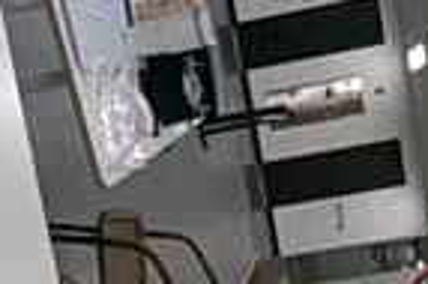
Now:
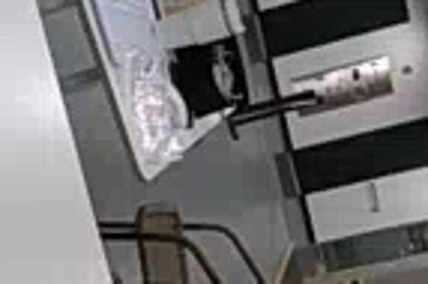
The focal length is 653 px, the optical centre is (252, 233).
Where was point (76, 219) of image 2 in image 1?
[27, 220]
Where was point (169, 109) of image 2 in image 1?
[135, 116]
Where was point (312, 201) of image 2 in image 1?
[279, 215]
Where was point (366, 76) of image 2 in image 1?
[339, 94]
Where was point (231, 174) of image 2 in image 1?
[198, 184]
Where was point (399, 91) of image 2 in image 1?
[370, 111]
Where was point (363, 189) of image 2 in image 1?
[330, 206]
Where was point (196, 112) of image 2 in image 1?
[163, 120]
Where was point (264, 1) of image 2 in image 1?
[243, 13]
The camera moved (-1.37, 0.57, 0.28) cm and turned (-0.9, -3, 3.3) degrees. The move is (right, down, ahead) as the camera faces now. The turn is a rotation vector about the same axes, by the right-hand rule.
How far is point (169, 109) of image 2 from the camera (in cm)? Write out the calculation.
Match in image 1: (135, 116)
Lens distortion: small
Corrected for the turn = (135, 116) rotated by (0.9, 3, -3.3) degrees = (163, 112)
Parallax in x = 163 - 169 = -6 px, too small to triangulate
Depth ≈ 137.0 cm
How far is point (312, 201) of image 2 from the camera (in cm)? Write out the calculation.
Match in image 1: (279, 215)
Lens distortion: small
Corrected for the turn = (279, 215) rotated by (0.9, 3, -3.3) degrees = (312, 202)
Parallax in y = 202 - 201 = 1 px, too small to triangulate
Depth ≈ 1051.1 cm
